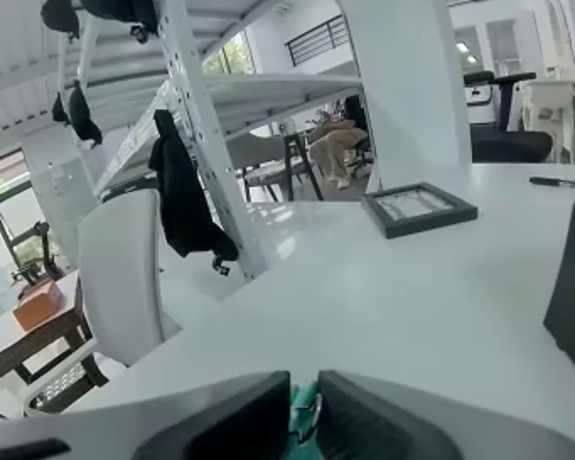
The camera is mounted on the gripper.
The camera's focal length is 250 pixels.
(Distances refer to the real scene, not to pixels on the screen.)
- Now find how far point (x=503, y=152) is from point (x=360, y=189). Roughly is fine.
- 77 inches
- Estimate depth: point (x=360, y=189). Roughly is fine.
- 104 inches
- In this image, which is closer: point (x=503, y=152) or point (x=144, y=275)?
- point (x=144, y=275)
